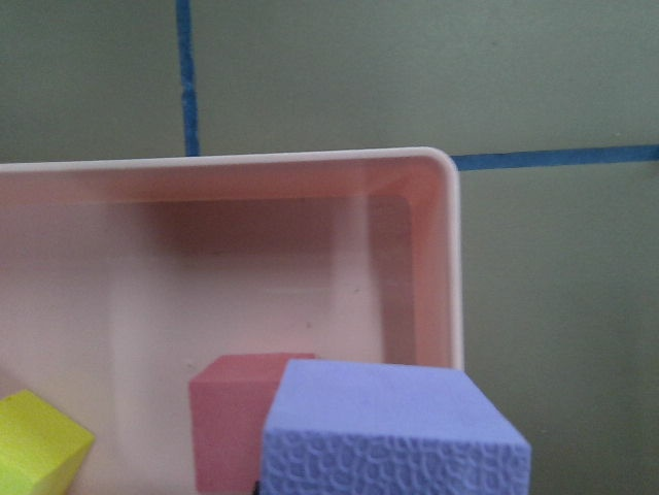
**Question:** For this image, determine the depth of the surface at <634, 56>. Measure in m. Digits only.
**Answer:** 0.301

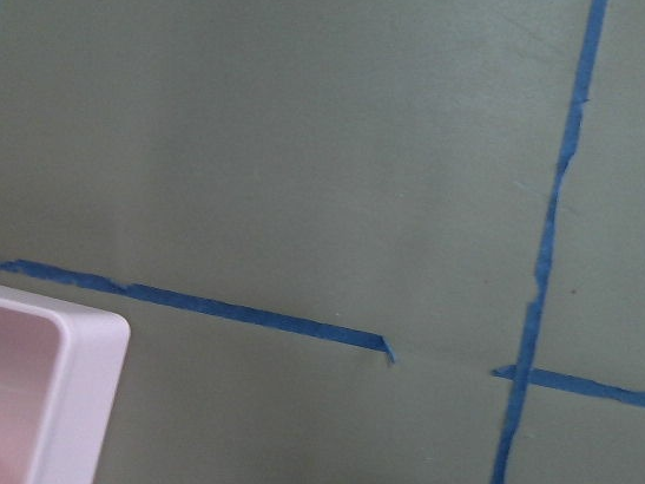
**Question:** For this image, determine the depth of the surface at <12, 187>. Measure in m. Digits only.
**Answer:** 0.369

